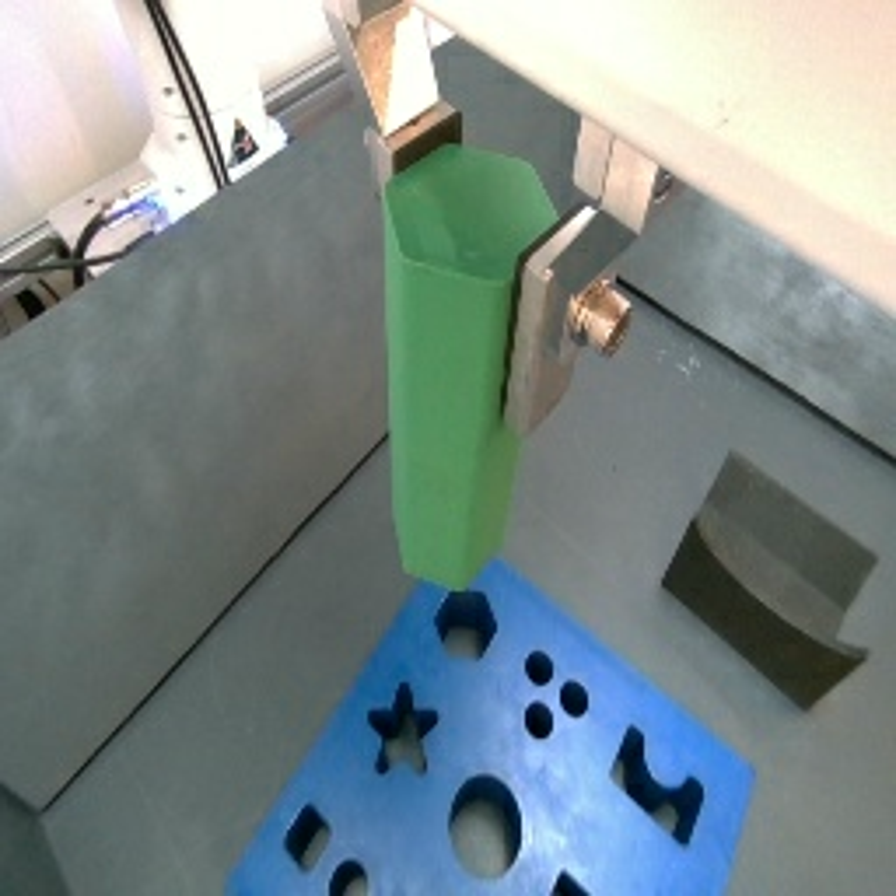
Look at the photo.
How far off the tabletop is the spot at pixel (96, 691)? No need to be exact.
3 cm

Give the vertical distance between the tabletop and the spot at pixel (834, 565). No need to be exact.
2 cm

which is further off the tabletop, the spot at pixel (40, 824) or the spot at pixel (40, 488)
the spot at pixel (40, 488)

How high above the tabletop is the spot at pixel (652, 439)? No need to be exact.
0 cm

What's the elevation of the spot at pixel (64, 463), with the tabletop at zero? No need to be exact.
11 cm

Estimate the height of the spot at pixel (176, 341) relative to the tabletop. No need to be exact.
12 cm

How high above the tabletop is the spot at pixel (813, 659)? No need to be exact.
5 cm

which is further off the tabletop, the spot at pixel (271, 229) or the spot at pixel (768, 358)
the spot at pixel (271, 229)

